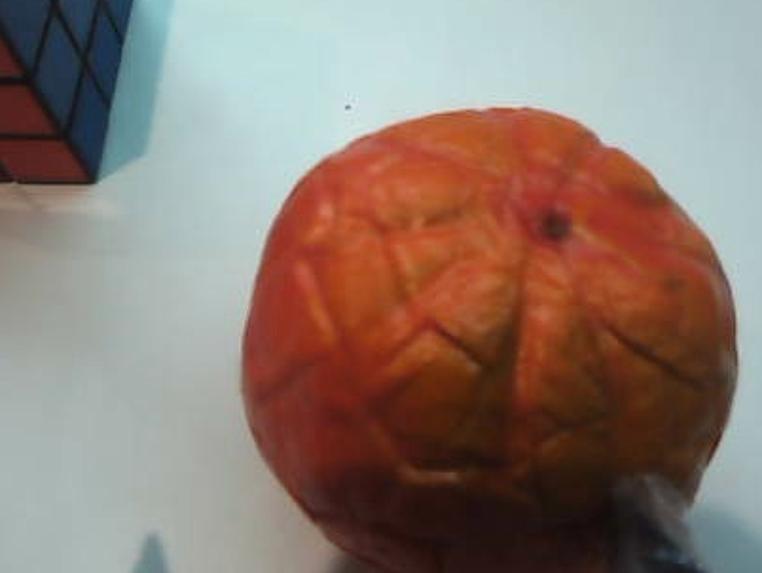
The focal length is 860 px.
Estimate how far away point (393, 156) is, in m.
0.110
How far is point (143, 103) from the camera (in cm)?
20.4
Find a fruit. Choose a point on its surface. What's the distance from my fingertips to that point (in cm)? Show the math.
Where the fingertips would meet: pixel (275, 517), depth ≈ 9.6 cm
Fruit: pixel (489, 331), depth ≈ 9.4 cm
Forward = object depth − fingertip depth = 9.4 − 9.6 = -0.2 cm
Right of the fingertips ≈ 2.3 cm
Down from the fingertips ≈ -2.1 cm
Straight-line distance = √(forward² + right² + down²) = √((-0.2)² + 2.3² + (-2.1)²) = 3.1 cm
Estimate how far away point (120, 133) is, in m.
0.200
